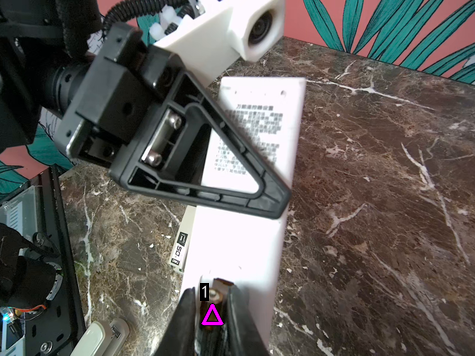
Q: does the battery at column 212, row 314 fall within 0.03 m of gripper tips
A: Yes.
